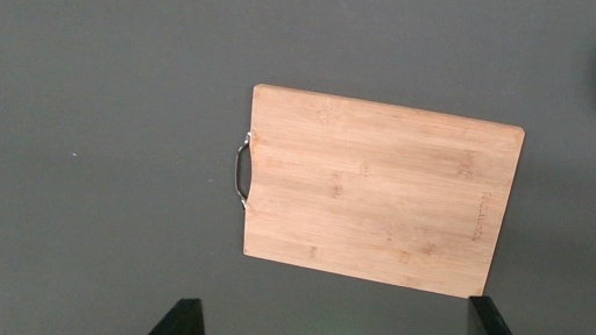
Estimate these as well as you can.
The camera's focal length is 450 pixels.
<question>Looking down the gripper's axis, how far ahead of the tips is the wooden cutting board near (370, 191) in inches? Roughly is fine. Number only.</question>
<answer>16</answer>
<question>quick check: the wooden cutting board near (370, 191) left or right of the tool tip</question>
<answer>right</answer>
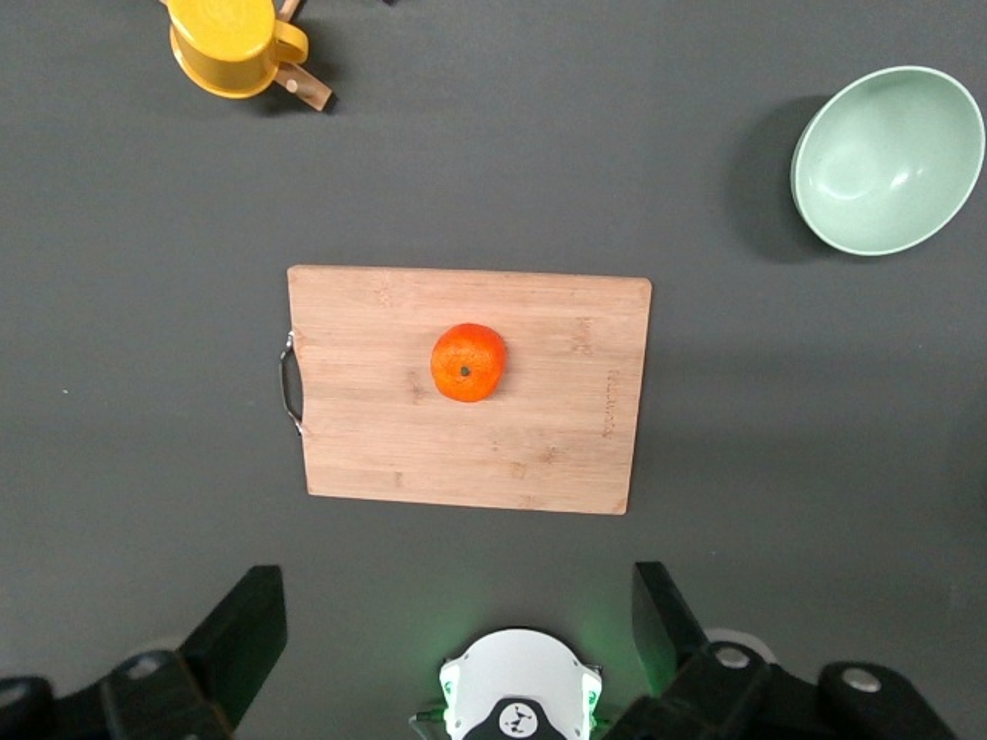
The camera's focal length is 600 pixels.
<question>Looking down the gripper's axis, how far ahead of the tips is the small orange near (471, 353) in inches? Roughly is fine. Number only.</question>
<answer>14</answer>
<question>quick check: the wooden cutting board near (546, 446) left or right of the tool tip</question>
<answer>right</answer>
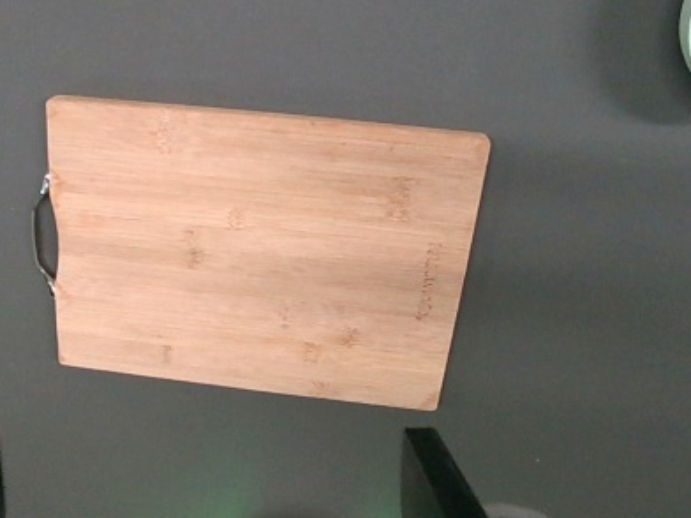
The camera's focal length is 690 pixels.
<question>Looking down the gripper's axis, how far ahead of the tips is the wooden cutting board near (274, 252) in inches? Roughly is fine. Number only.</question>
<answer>15</answer>
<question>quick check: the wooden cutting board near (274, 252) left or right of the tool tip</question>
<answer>right</answer>
